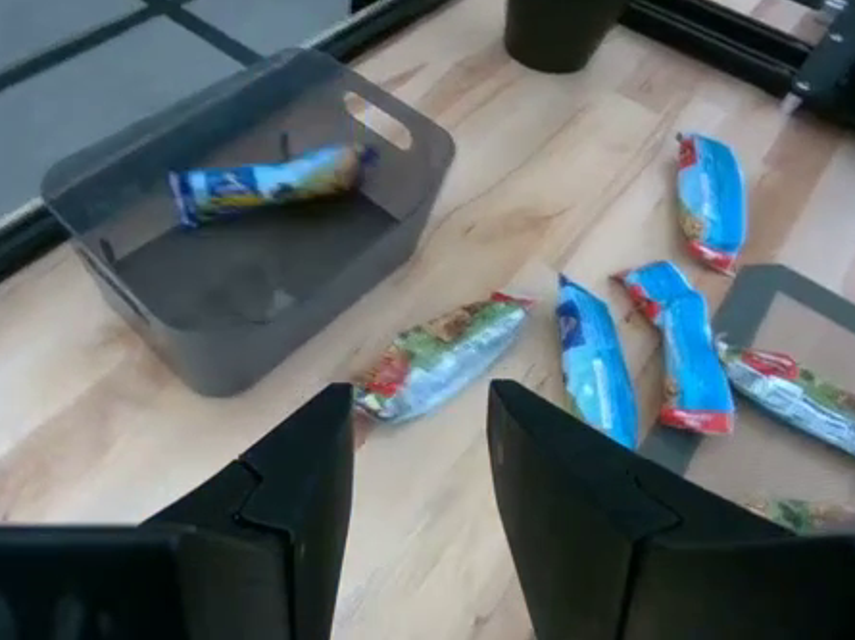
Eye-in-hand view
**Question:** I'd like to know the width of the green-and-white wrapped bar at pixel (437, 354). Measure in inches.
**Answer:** About 1.7 inches across.

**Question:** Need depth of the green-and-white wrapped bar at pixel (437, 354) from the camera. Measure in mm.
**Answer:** Looks like 348 millimeters.

